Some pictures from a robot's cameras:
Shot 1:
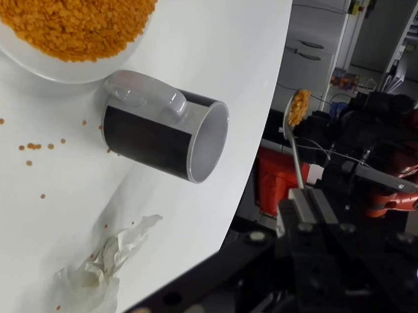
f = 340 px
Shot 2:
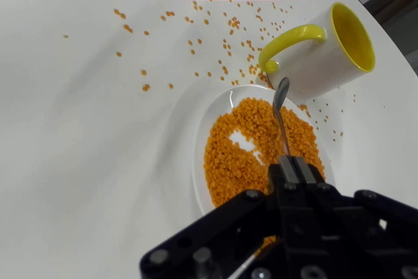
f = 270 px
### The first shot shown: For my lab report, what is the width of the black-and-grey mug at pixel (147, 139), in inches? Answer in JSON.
{"result_in": 5.1}

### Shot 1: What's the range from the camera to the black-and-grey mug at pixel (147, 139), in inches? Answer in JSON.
{"result_in": 12.5}

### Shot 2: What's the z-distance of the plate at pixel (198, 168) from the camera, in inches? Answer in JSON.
{"result_in": 8.5}

